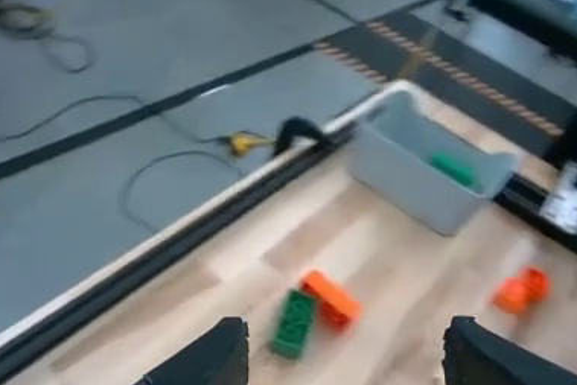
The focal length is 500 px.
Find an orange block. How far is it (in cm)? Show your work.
Location: (340, 308)
Opposite edges: (306, 276), (351, 321)
Span in pixels = sqrt((351 - 306)**2 + (321 - 276)**2) = 64 px
Actual span ~ 6.3 cm
Distance = focal length * actual span / span in pixels = 500 * 6.3 / 64 = 49.2 cm
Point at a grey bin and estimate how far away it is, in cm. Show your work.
Location: (414, 184)
Opposite edges: (360, 126), (489, 201)
Span in pixels = sqrt((489 - 360)**2 + (201 - 126)**2) = 149 px
Actual span ~ 18.3 cm
Distance = focal length * actual span / span in pixels = 500 * 18.3 / 149 = 61.4 cm
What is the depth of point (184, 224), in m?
0.530
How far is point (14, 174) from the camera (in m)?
1.613
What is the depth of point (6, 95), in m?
1.860
